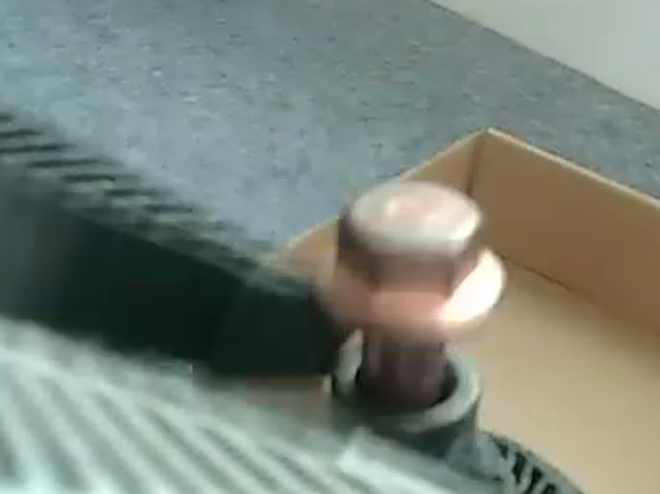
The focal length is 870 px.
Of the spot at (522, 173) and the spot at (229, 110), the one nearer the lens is the spot at (522, 173).
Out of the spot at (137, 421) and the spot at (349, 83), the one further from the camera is the spot at (349, 83).
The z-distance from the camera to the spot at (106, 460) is 6.7 centimeters.
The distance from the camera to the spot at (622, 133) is 47.5 centimeters.
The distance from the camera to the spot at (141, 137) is 43.6 centimeters.
